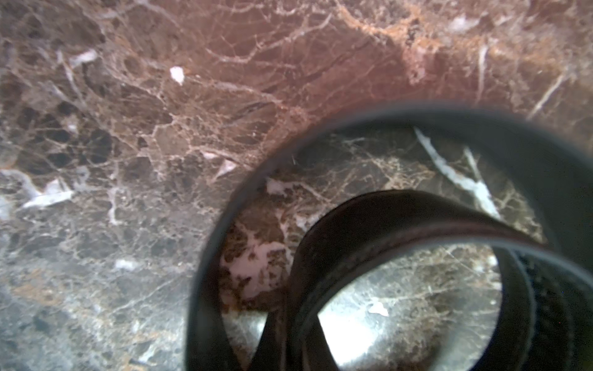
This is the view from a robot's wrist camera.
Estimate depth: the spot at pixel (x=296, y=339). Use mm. about 67 millimetres
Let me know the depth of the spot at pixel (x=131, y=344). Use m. about 0.091 metres
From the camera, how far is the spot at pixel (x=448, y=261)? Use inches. about 3.9 inches
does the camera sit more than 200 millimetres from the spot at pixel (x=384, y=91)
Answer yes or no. no
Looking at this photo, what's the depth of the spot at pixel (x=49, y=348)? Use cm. about 8.8 centimetres
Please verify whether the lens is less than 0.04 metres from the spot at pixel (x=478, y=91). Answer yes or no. no
